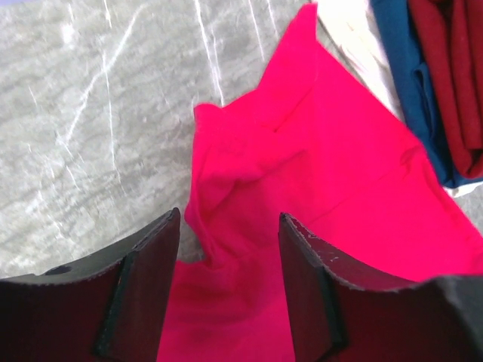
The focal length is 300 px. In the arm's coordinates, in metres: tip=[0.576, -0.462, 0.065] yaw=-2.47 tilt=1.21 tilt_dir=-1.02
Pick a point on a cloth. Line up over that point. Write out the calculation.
Cloth: pixel (299, 151)
Where the gripper would land: (214, 227)
Gap right in the image ~ 0.056 m
Gap up in the image ~ 0.055 m
Image right, in the arm's axes = (cos(yaw), sin(yaw)) = (cos(-2.47), sin(-2.47)) = (-0.783, -0.622)
Image up, in the arm's axes = (-sin(yaw), cos(yaw)) = (0.622, -0.783)
Move = gap right * image right + gap up * image up = 0.056 * (-0.783, -0.622) + 0.055 * (0.622, -0.783) = (-0.010, -0.078) m
New position = tip + move = (0.576, -0.462) + (-0.010, -0.078) = (0.566, -0.540) m
Distance to move = sqrt((-0.010)**2 + (-0.078)**2) = 0.079 m
Lined up before moving (within 0.02 m)? 0.079 >= 0.02, so no
